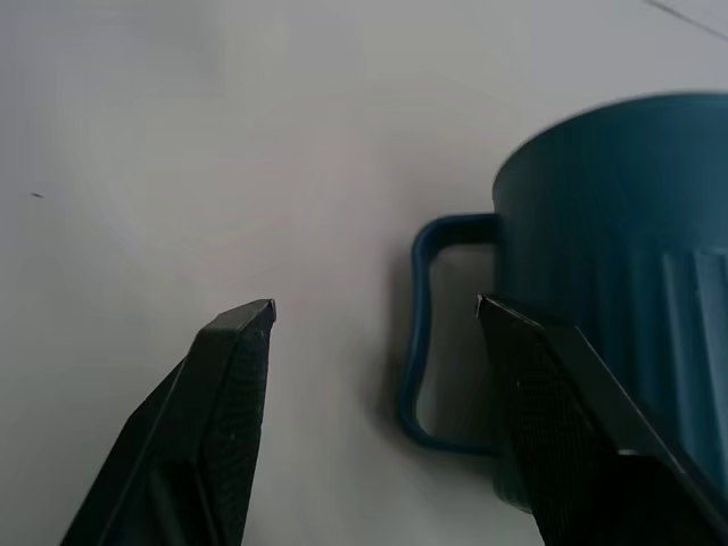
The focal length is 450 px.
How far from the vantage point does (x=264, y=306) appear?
94mm

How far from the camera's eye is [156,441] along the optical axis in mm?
58

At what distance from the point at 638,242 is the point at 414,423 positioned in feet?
0.26

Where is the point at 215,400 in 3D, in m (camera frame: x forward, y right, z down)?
(0.062, -0.020, 0.018)

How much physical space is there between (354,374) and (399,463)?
30 millimetres

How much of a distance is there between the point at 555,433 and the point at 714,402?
35 millimetres

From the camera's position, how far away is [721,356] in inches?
3.21

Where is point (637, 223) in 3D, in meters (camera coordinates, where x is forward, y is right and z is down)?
(0.096, 0.061, -0.010)

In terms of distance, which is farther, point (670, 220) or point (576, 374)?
point (670, 220)

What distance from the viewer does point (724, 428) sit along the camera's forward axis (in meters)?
0.08

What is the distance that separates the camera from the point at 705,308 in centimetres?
8.6

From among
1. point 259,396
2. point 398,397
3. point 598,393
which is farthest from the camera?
point 398,397

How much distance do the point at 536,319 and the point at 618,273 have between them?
0.102ft

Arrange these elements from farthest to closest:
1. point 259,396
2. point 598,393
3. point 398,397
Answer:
point 398,397 → point 259,396 → point 598,393

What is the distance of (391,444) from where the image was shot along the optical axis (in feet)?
0.45

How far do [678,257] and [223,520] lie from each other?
3.84 inches

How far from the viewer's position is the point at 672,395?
81mm

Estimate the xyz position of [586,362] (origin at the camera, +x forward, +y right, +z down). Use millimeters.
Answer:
(66, 34, 13)

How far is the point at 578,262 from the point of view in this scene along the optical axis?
0.334ft

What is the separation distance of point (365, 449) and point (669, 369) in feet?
0.28

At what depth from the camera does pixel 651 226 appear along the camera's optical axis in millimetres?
94

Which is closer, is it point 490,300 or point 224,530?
point 224,530

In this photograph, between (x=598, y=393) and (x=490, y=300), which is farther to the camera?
(x=490, y=300)
